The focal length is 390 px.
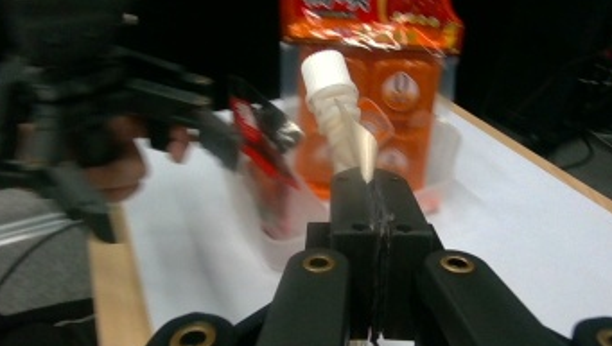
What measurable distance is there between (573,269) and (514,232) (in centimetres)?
6.5

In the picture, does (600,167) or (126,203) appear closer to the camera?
(126,203)

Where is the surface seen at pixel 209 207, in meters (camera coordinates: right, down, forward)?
(-0.108, 0.038, 0.442)

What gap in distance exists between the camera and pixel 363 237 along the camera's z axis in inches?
3.03

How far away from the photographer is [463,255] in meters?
0.07

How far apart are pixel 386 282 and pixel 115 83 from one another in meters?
0.21

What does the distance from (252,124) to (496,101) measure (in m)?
1.54

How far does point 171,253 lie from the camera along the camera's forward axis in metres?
0.39

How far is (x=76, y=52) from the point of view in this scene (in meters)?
0.23

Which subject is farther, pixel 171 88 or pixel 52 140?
pixel 171 88

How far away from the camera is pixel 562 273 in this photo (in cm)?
37.0

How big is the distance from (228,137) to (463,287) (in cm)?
17.7

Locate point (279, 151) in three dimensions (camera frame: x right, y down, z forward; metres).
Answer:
(-0.021, -0.017, 0.308)

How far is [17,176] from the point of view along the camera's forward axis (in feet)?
0.61

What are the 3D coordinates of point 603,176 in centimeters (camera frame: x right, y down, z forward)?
(122.1, 1.4, 152.9)

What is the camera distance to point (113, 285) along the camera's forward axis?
0.37m

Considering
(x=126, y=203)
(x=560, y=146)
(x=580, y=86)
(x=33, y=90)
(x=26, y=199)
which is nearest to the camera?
(x=33, y=90)

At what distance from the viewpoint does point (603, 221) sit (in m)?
0.43

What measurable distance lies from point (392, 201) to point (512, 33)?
65.18 inches

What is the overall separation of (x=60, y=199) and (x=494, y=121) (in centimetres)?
175.1

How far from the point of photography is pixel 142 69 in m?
0.25

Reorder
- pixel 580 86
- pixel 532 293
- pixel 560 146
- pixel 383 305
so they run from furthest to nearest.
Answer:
pixel 560 146
pixel 580 86
pixel 532 293
pixel 383 305

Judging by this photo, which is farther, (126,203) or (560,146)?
(560,146)
